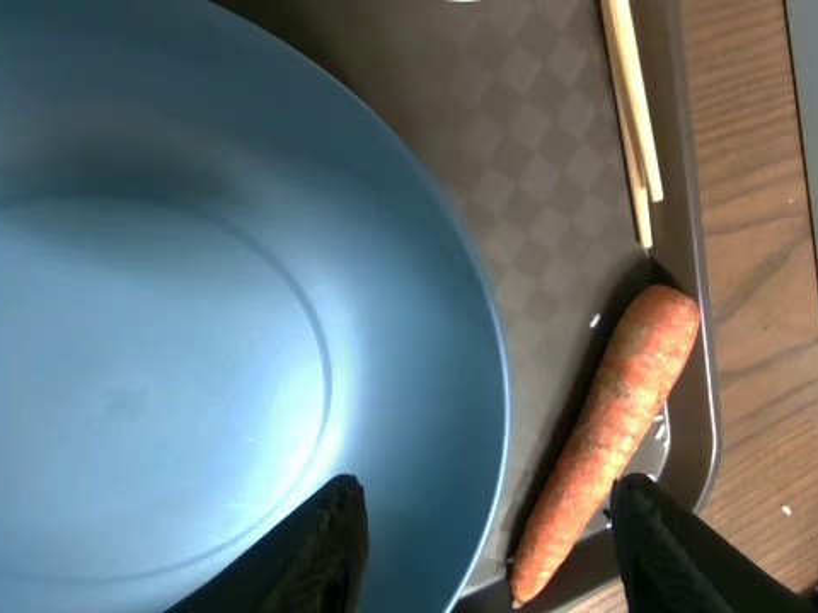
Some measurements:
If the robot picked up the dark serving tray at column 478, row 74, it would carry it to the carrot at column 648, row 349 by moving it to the right in the frame.
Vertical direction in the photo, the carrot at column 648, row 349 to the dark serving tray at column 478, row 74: up.
